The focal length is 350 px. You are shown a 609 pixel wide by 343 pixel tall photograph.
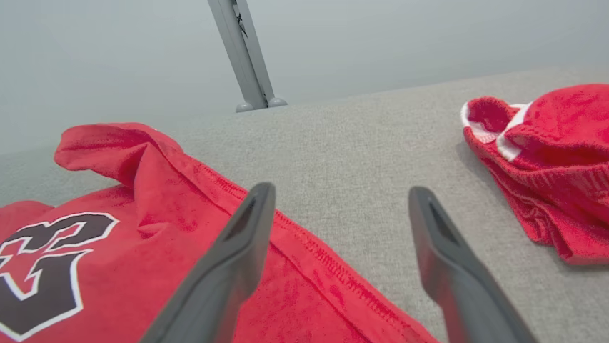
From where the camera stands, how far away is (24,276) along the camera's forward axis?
17.3 cm

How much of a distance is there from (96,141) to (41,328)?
0.486 feet

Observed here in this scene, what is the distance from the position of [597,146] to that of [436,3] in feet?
1.66

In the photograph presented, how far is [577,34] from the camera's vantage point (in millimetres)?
557

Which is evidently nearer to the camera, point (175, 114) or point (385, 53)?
point (385, 53)

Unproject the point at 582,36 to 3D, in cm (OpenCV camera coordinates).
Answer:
(48.6, -23.9, 55.7)

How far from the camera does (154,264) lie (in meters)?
0.16

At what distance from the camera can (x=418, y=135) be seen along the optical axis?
0.29m

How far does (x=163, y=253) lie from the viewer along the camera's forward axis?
0.16m

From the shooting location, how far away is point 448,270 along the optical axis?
0.08m

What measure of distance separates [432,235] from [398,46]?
60.7cm

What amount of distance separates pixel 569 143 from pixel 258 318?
0.579 feet

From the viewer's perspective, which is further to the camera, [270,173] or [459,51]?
[459,51]

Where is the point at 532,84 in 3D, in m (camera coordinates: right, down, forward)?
(0.235, -0.090, 0.335)

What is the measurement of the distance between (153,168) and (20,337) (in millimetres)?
108

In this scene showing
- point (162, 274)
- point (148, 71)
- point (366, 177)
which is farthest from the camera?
point (148, 71)

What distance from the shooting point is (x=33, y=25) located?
69.7 cm

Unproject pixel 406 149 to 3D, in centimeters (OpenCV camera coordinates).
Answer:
(8.3, -1.8, 27.7)

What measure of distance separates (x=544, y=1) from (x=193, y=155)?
0.60 metres

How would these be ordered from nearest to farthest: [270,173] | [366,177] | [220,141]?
[366,177] → [270,173] → [220,141]

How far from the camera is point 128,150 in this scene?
9.81 inches

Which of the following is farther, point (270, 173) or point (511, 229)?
point (270, 173)

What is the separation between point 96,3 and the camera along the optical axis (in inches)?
25.77
